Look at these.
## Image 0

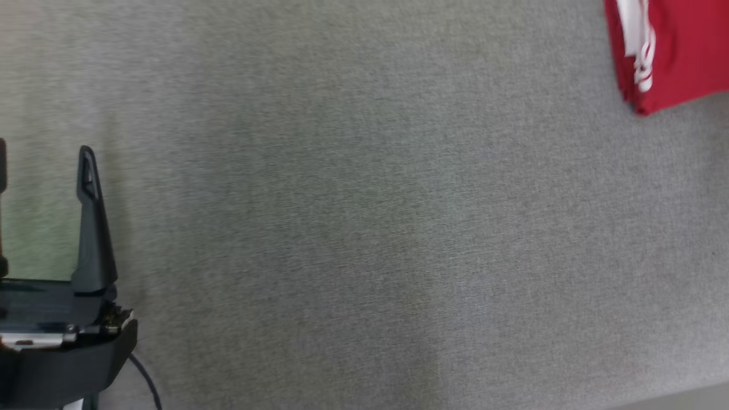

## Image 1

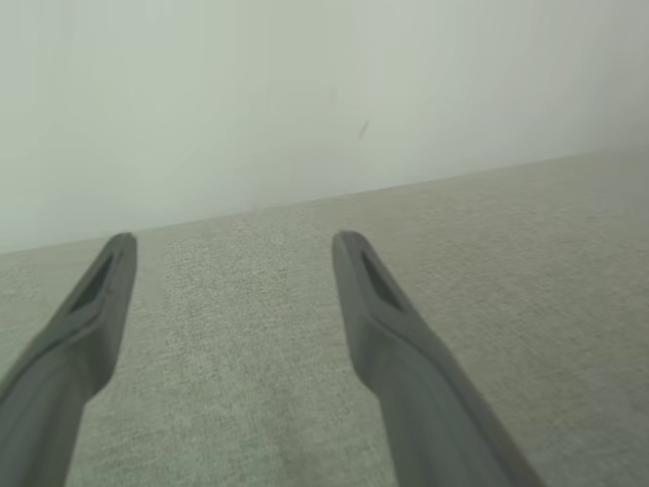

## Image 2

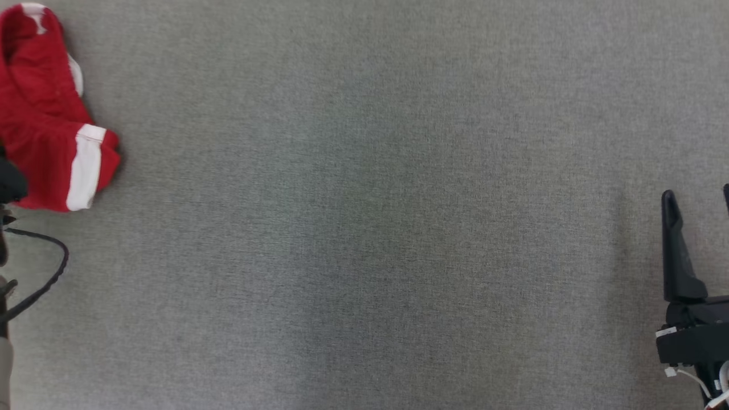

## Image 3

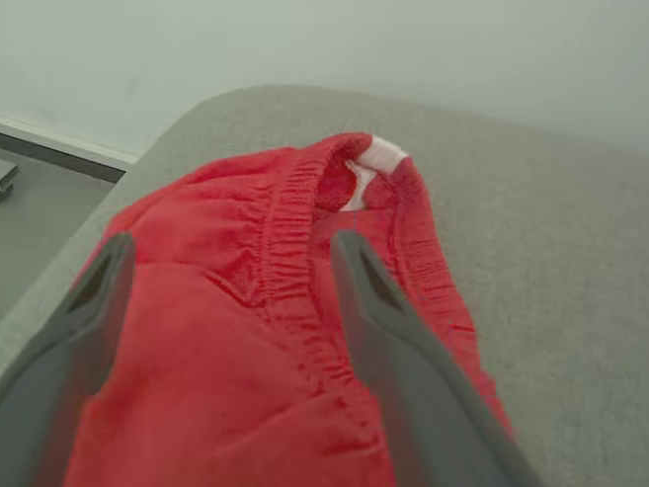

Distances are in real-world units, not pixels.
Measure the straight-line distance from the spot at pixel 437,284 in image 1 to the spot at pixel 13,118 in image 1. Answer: about 360 millimeters
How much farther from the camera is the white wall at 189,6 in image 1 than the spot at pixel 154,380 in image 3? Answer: 264 millimeters
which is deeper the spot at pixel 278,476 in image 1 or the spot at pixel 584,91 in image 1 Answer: the spot at pixel 584,91 in image 1
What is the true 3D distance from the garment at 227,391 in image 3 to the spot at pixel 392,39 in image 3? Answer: about 377 millimeters
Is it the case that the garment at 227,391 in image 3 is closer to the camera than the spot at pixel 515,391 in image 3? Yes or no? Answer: yes
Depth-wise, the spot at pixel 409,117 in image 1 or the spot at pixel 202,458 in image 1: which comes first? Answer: the spot at pixel 202,458 in image 1
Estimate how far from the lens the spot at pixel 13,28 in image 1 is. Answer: about 336 millimeters
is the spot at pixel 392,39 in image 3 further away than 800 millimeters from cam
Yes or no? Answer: no
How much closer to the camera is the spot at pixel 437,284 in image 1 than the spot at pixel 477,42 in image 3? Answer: 179 millimeters
